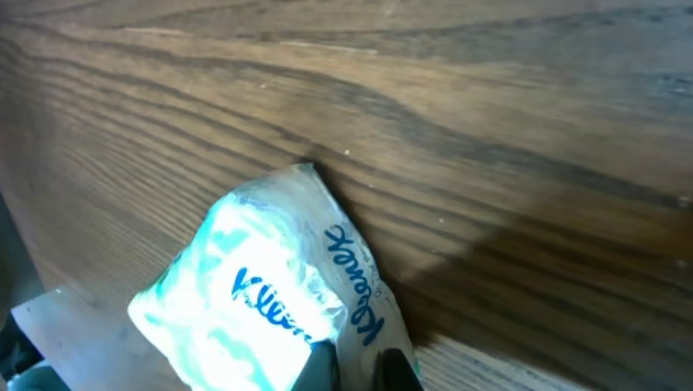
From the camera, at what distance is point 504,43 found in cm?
6.8

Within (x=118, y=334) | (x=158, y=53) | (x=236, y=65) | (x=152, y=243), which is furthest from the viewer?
(x=118, y=334)

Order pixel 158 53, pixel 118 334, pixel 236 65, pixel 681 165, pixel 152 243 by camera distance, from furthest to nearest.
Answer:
pixel 118 334 > pixel 152 243 > pixel 158 53 > pixel 236 65 > pixel 681 165

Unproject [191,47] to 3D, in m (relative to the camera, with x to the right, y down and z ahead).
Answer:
(-0.038, -0.036, 0.122)

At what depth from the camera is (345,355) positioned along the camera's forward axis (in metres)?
0.091

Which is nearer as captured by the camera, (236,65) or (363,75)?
(363,75)

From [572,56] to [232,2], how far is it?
0.073 meters

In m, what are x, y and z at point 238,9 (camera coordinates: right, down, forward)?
(-0.023, -0.039, 0.105)

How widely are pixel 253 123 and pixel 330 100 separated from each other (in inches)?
1.10

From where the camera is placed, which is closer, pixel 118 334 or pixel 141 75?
pixel 141 75

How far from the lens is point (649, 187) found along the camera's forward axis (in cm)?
6.1

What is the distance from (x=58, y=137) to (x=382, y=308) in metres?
0.192

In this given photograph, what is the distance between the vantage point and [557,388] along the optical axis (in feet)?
0.278

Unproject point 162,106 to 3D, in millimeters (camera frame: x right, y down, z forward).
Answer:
(-53, -26, 145)

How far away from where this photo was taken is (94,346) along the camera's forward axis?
0.366 metres

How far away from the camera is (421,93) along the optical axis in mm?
81

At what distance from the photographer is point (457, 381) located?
4.05 inches

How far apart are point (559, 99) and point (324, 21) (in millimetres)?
45

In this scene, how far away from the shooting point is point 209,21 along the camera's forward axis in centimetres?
11.3

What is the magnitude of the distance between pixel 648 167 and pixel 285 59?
0.227ft

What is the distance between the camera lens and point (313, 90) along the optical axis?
0.323 ft

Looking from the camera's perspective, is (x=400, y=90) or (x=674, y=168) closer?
(x=674, y=168)

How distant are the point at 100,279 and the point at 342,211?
221 millimetres
